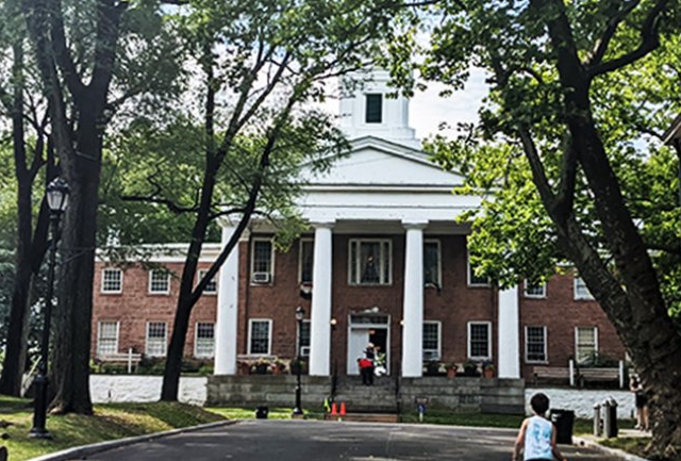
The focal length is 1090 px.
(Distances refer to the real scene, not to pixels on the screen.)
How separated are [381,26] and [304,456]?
8.82 metres

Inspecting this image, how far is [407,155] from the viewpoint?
1917 inches

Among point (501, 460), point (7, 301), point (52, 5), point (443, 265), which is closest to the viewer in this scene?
point (501, 460)

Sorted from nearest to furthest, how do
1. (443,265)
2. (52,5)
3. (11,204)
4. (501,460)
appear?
(501,460)
(52,5)
(11,204)
(443,265)

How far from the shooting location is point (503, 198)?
31.6 metres

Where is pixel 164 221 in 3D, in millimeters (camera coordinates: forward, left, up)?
(43625, 7045, 343)

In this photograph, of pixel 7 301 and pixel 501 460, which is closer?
pixel 501 460

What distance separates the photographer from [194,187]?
33.4 meters

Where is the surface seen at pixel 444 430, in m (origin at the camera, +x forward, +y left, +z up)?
(27.83, -2.65, -5.11)

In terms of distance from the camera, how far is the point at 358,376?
157ft

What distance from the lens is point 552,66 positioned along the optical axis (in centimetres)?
2120

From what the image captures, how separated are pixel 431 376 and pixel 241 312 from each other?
10190 mm

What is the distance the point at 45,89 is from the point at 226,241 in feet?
89.8

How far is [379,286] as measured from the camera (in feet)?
168

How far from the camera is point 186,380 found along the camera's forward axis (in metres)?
48.0

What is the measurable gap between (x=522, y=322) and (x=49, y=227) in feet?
83.0

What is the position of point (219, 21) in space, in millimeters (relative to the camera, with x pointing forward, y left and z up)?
(19134, 2129, 3679)

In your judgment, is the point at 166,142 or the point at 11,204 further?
the point at 11,204

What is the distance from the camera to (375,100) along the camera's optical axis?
180ft

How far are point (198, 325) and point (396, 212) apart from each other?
40.5ft

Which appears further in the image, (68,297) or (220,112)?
(220,112)

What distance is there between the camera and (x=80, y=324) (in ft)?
69.9

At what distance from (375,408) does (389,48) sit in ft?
70.4
